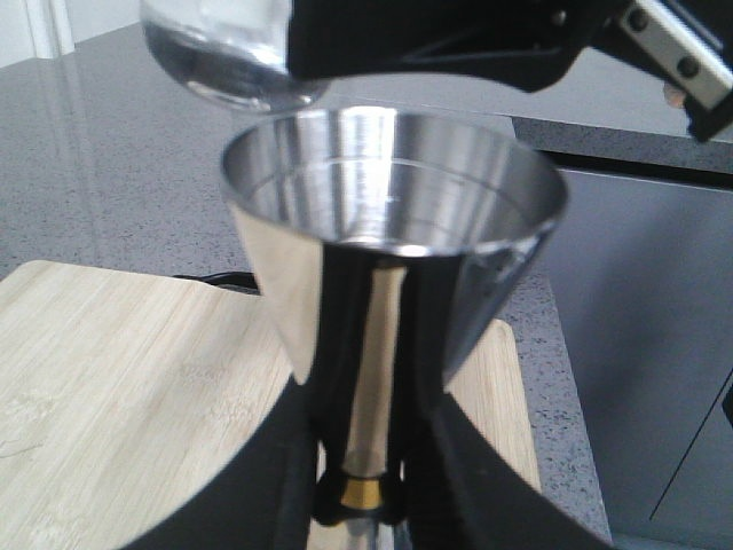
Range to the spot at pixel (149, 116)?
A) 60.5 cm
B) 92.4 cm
A) 60.5 cm

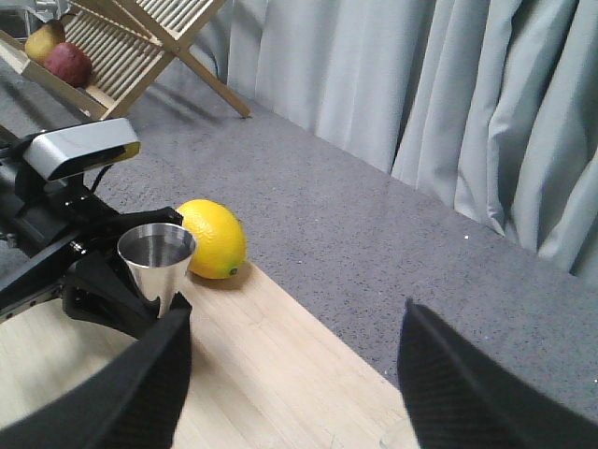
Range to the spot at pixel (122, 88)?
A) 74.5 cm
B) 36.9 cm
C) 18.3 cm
A) 74.5 cm

